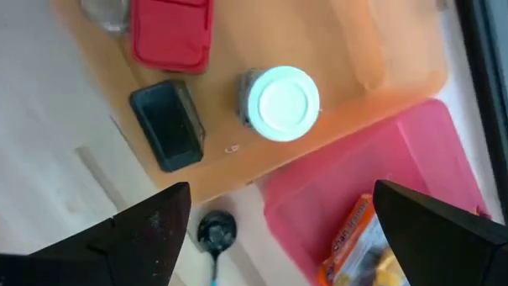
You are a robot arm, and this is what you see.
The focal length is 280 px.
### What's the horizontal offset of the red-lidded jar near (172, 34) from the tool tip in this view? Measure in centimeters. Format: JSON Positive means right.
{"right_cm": -6.7}

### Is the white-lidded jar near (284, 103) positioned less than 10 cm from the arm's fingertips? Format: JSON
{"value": true}

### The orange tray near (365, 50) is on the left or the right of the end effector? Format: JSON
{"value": "right"}

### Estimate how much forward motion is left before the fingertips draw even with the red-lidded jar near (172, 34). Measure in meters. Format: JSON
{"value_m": 0.086}

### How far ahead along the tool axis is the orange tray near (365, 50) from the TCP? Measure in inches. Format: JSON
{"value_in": 7.8}

